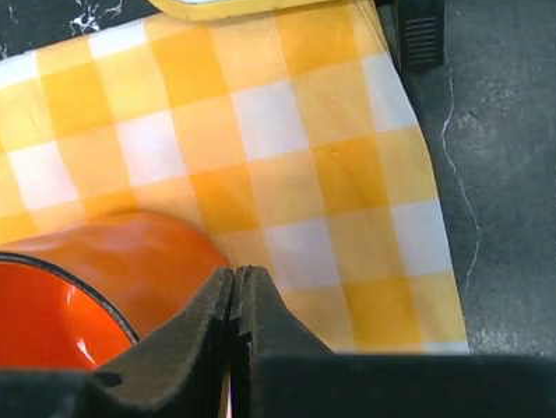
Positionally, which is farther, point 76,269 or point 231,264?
point 231,264

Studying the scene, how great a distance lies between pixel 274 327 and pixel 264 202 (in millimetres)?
114

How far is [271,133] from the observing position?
204 millimetres

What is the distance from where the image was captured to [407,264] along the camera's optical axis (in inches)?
7.88

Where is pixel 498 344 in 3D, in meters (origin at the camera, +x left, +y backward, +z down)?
(-0.081, -0.202, 0.050)

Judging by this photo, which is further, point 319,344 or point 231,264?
point 231,264

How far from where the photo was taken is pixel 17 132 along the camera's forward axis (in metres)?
0.23

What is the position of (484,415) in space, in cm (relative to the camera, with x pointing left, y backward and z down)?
(-1.2, -3.3, 1.3)

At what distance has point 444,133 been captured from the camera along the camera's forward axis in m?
0.20

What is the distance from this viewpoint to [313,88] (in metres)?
0.20

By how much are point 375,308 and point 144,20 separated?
138 millimetres

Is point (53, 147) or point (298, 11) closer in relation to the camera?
point (298, 11)

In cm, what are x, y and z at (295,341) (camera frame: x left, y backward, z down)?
(-0.3, -9.2, 2.2)

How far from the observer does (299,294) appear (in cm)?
21.3

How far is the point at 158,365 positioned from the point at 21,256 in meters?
0.08

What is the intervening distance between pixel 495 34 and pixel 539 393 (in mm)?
177

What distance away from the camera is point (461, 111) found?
0.632 feet

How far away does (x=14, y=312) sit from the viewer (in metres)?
0.20

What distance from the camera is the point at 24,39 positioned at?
0.23 m

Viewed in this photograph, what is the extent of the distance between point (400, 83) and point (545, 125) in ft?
0.17

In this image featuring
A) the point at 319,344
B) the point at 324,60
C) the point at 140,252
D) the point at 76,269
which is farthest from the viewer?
the point at 324,60

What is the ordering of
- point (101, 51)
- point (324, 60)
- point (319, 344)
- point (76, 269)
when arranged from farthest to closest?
1. point (101, 51)
2. point (324, 60)
3. point (76, 269)
4. point (319, 344)

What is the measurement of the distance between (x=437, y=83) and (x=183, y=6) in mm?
90
